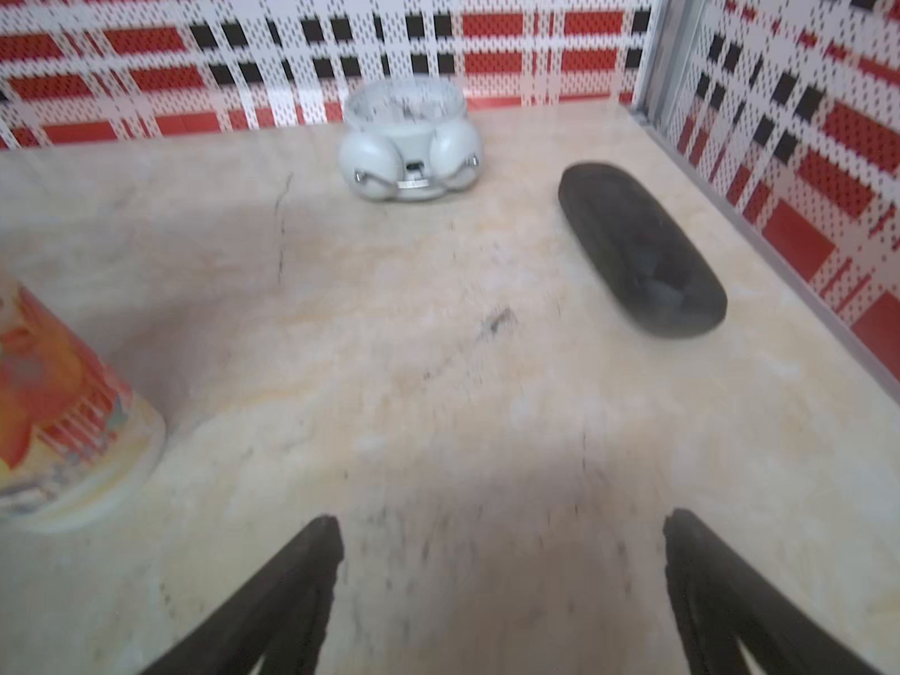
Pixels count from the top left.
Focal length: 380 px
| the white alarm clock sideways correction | left 0.070 m |
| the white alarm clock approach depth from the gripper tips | 0.267 m |
